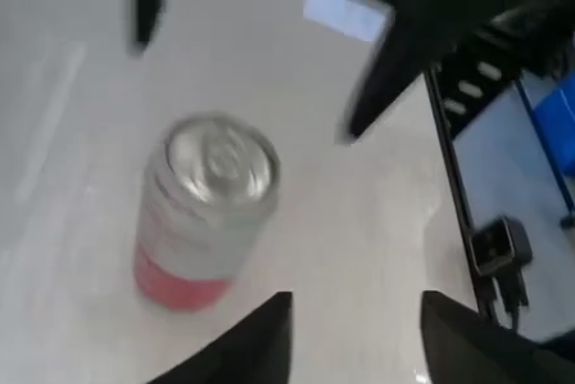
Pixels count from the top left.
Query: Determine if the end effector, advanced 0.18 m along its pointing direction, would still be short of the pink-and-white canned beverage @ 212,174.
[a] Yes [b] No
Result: [b]
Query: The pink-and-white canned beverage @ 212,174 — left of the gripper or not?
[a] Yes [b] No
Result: [a]
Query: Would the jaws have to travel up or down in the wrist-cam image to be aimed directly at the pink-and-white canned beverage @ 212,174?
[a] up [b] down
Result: [a]
